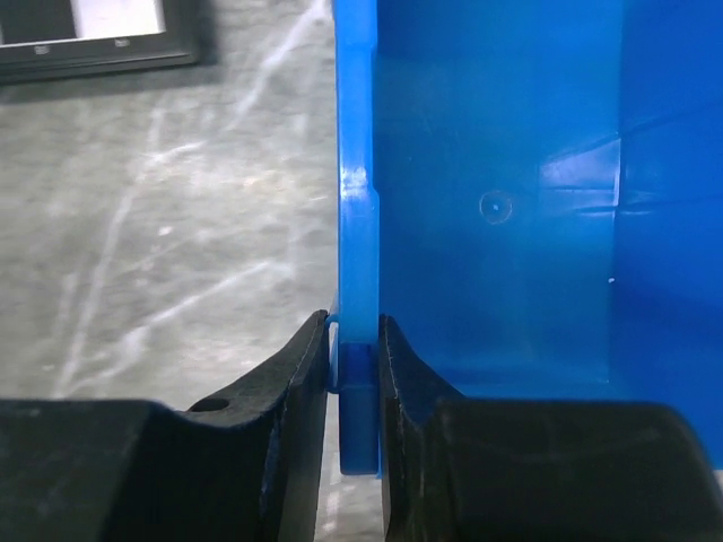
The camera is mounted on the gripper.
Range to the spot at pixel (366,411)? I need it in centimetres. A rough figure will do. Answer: 12 cm
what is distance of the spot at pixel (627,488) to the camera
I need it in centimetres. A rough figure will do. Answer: 3 cm
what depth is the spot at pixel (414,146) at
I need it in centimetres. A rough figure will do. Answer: 22 cm
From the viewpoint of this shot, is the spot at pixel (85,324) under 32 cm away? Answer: yes
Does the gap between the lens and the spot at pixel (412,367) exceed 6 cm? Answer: yes
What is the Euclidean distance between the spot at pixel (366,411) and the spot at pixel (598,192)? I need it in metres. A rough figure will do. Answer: 0.17 m
